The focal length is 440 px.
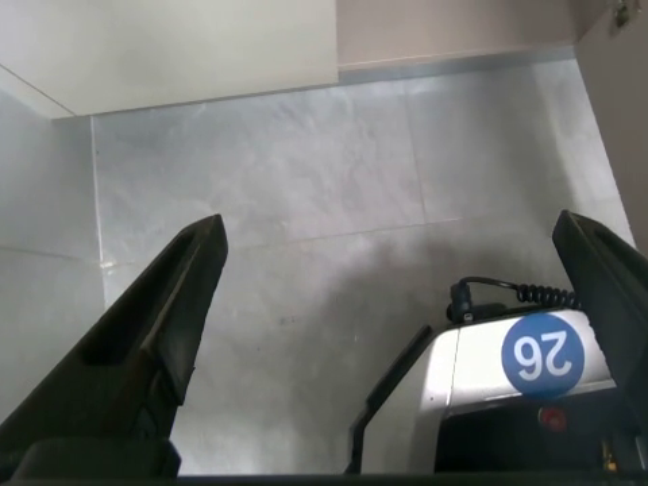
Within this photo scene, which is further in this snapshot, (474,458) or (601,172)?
(601,172)

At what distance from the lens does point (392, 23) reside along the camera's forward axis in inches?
24.82

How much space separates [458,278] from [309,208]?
0.275 meters

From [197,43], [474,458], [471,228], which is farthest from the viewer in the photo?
[471,228]

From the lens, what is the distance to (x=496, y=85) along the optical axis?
768 millimetres

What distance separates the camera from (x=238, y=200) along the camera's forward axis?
755 mm

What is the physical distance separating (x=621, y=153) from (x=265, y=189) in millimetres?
547

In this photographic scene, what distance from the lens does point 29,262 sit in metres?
0.598

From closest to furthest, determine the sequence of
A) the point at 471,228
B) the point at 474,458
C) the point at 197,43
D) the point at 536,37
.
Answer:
1. the point at 474,458
2. the point at 197,43
3. the point at 536,37
4. the point at 471,228

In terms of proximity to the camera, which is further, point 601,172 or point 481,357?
point 601,172

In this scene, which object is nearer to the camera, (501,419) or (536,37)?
(501,419)

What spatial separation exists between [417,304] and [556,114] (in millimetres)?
425

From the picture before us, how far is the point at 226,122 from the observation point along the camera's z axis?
771 millimetres

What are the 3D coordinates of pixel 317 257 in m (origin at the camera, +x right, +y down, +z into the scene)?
(-0.009, 0.023, 0.737)

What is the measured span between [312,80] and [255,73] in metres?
0.088

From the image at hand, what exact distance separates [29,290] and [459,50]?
26.39 inches

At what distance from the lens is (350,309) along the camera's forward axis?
2.374 feet

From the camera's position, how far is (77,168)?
0.725 meters

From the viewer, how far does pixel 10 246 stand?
57.1cm

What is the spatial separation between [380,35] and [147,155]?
0.427m

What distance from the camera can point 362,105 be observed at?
2.521ft

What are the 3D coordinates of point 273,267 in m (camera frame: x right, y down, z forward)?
(-0.082, 0.041, 0.737)

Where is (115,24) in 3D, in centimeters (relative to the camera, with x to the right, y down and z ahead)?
(-22.0, -23.1, 48.8)
